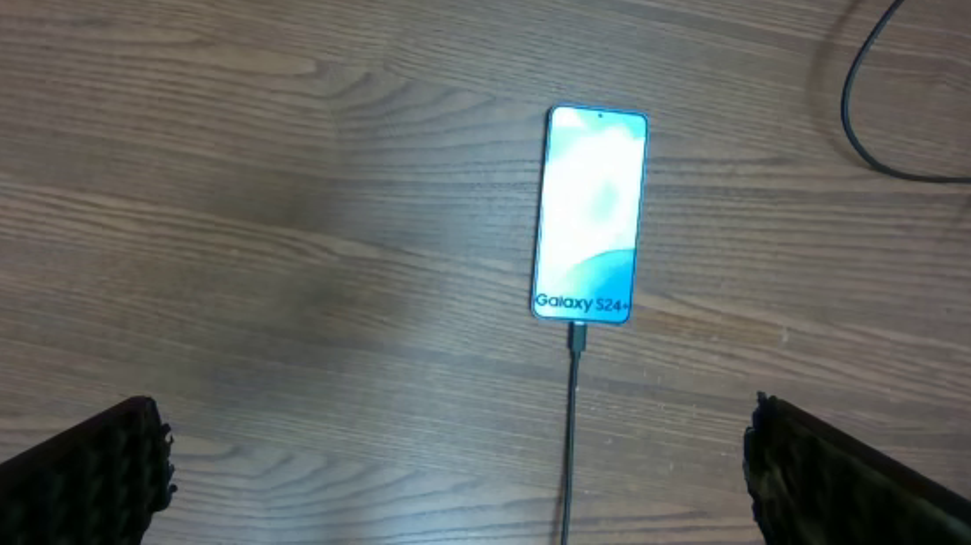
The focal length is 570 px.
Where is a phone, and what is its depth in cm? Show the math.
Position in the image: (593, 167)
Opposite edges: (580, 320), (599, 108)
Size in pixels = sqrt((599 - 580)^2 + (320 - 108)^2) = 213 px
Actual size ≈ 15.6 cm
Distance from the camera = focal length * actual size / size in pixels = 570 * 15.6 / 213 = 41.7 cm
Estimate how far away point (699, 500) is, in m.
0.44
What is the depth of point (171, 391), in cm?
40.8
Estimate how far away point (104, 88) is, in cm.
39.9
